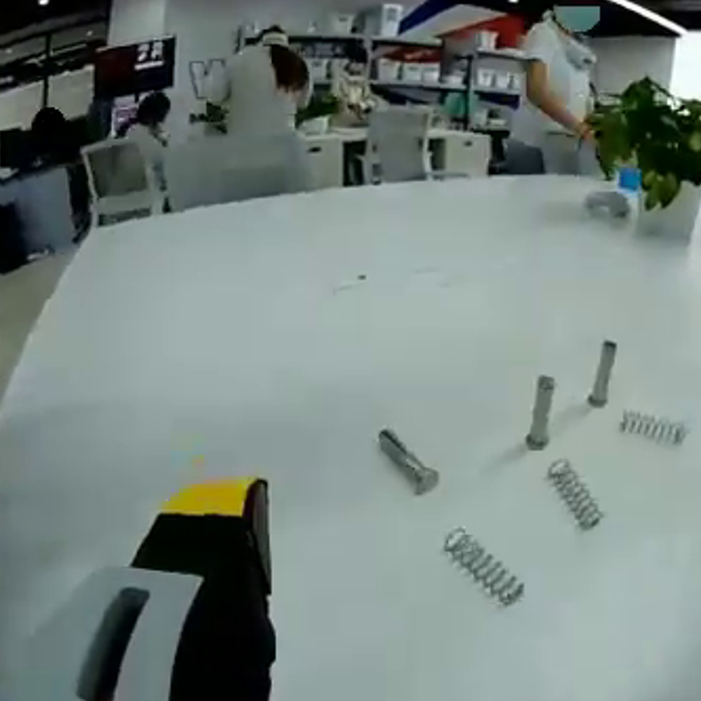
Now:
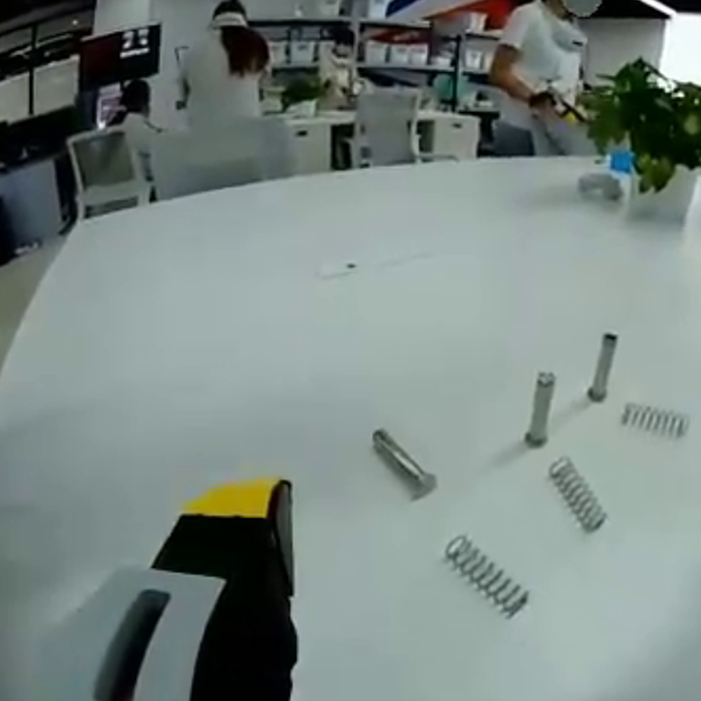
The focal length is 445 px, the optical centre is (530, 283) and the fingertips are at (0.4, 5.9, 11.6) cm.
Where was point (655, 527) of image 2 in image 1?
[652, 527]
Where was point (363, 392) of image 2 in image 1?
[367, 395]
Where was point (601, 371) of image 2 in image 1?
[601, 378]
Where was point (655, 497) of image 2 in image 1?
[652, 499]
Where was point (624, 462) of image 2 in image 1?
[622, 465]
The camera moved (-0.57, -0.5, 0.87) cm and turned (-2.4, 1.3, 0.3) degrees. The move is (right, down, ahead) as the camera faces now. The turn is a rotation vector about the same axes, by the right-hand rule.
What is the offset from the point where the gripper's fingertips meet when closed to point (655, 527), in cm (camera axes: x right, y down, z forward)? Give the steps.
Same point in image 1: (652, 527)
Lens distortion: too large to triangulate
Depth ≈ 24.0 cm
Right of the camera ≈ 7.8 cm
Down from the camera ≈ 15.3 cm
From the fingertips = (right, down, depth) - fingertips = (7.8, 15.3, 24.0) - (0.4, 5.9, 11.6) = (7.4, 9.4, 12.4) cm
If I closed now, would that point be between the fingertips? no
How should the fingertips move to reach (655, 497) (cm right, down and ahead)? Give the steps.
Same point in image 1: (652, 499)
Lens distortion: too large to triangulate
Depth ≈ 26.3 cm
Right of the camera ≈ 8.3 cm
Down from the camera ≈ 14.3 cm
From the fingertips = (right, down, depth) - fingertips = (8.3, 14.3, 26.3) - (0.4, 5.9, 11.6) = (7.9, 8.4, 14.7) cm
If I closed now, would that point be between the fingertips? no
